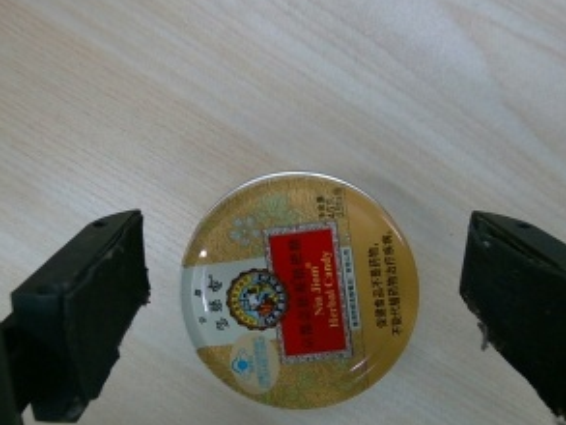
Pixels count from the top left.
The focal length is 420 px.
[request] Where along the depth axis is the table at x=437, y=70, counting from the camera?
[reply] 13.8 cm
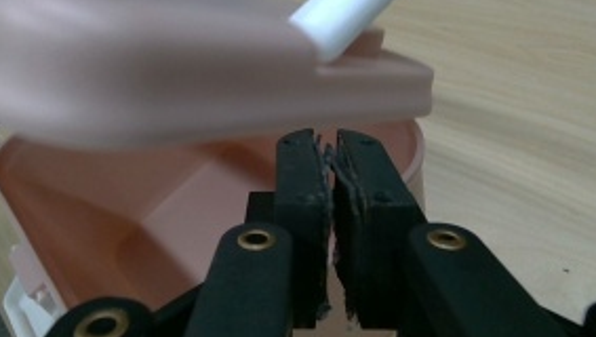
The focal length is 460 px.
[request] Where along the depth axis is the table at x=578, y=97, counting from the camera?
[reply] 33.4 cm
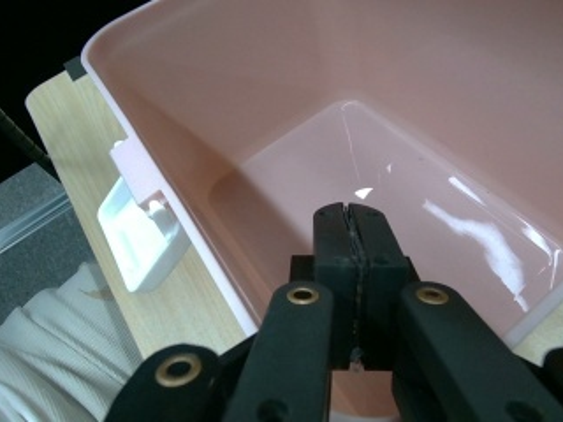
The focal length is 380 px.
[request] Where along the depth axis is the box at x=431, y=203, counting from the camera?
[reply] 22.9 cm
